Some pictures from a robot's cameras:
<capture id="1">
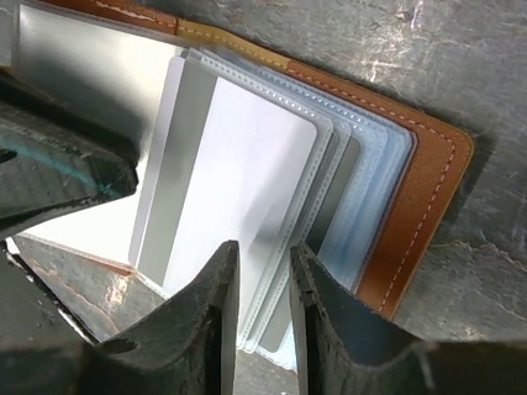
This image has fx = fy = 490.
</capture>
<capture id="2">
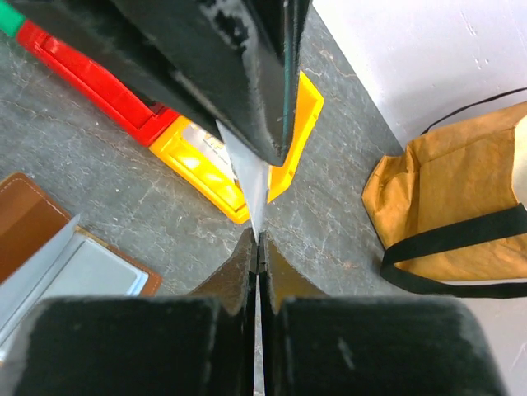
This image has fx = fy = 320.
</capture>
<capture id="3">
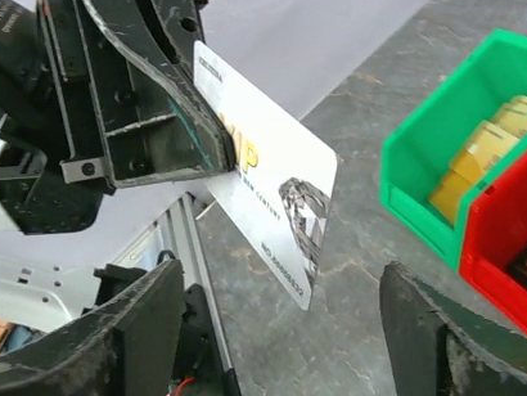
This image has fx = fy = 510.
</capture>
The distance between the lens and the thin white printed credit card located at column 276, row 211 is 6.1 in.
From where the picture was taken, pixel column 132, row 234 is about 33.6 in away.
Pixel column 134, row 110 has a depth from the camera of 8.7 in.
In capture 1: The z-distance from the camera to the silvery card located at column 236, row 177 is 6.0 in.
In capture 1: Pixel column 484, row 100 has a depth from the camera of 4.8 in.
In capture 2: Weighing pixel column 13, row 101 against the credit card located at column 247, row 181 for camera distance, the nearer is the credit card located at column 247, row 181.
